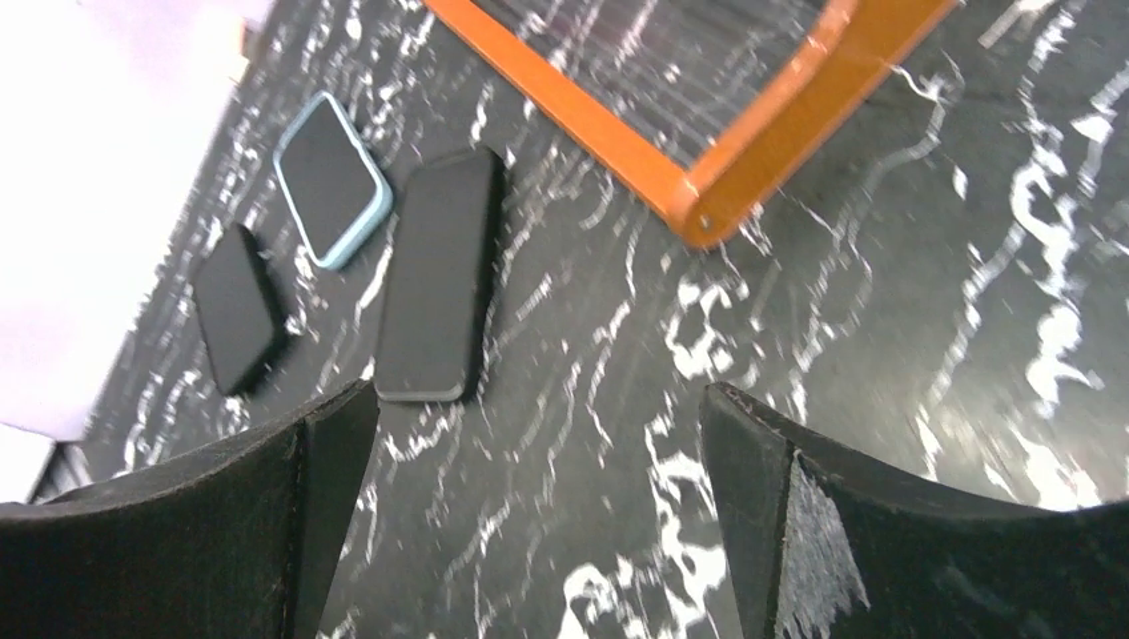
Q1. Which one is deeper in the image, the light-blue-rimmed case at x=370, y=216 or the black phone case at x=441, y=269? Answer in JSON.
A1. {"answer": "light-blue-rimmed case"}

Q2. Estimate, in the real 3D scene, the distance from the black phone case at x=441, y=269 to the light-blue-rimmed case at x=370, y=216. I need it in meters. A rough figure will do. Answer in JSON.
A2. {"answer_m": 0.09}

